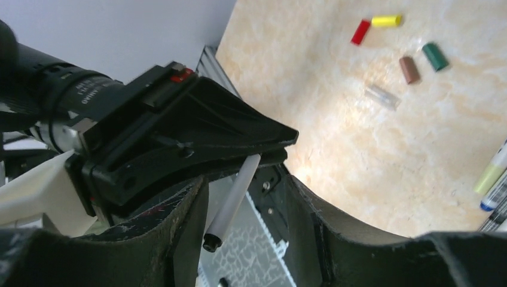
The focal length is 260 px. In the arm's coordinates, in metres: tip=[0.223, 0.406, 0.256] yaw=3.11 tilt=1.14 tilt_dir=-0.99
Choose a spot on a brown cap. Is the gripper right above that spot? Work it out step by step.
Brown cap: at (411, 73)
Where the gripper would land: (410, 159)
Gap right in the picture ≈ 0.003 m
Gap up in the picture ≈ 0.098 m
Picture right, in the arm's axes = (cos(yaw), sin(yaw)) = (cos(3.11), sin(3.11)) = (-1.000, 0.032)
Picture up, in the arm's axes = (-sin(yaw), cos(yaw)) = (-0.032, -1.000)
Move = gap right × picture right + gap up × picture up = 0.003 × (-1.000, 0.032) + 0.098 × (-0.032, -1.000) = (-0.006, -0.098) m
Goal = tip + move = (0.223, 0.406) + (-0.006, -0.098) = (0.217, 0.308) m
Distance to move = √((-0.006)² + (-0.098)²) = 0.098 m
Lined up (within 0.02 m)? 0.098 ≥ 0.02, so no
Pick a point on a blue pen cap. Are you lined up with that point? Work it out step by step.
Blue pen cap: at (485, 207)
Where the gripper would land: (410, 159)
Gap right in the picture ≈ 0.069 m
Gap up in the picture ≈ -0.041 m
Picture right, in the arm's axes = (cos(yaw), sin(yaw)) = (cos(3.11), sin(3.11)) = (-1.000, 0.032)
Picture up, in the arm's axes = (-sin(yaw), cos(yaw)) = (-0.032, -1.000)
Move = gap right × picture right + gap up × picture up = 0.069 × (-1.000, 0.032) + (-0.041) × (-0.032, -1.000) = (-0.068, 0.043) m
Goal = tip + move = (0.223, 0.406) + (-0.068, 0.043) = (0.155, 0.449) m
Distance to move = √((-0.068)² + 0.043²) = 0.080 m
Lined up (within 0.02 m)? 0.080 ≥ 0.02, so no
